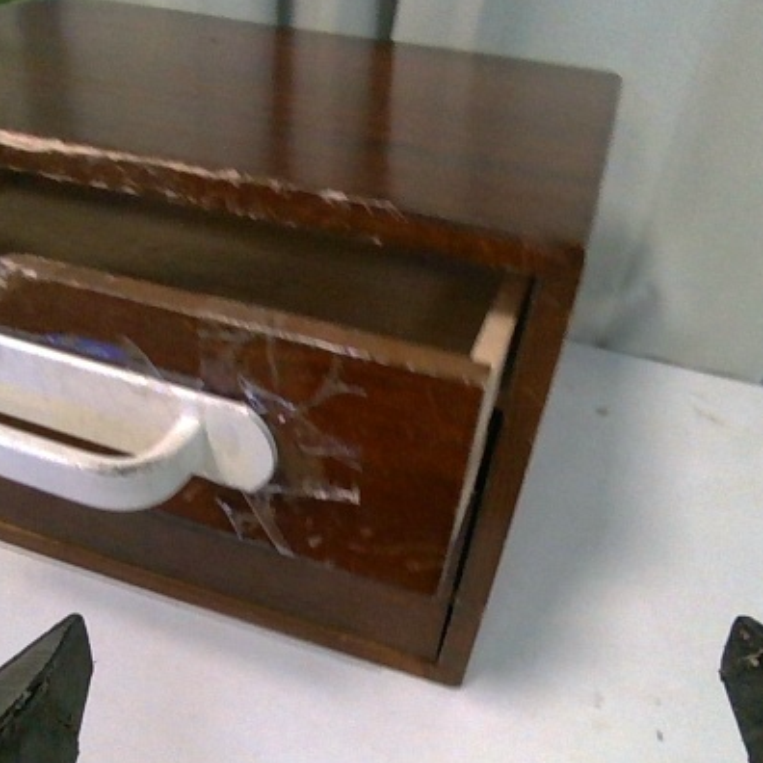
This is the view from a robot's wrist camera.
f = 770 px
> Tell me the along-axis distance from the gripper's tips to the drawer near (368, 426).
Still 0.105 m.
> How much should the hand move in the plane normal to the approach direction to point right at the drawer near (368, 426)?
You'd move 0.002 m to the right and 0.024 m down.
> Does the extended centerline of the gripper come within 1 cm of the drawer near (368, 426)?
No.
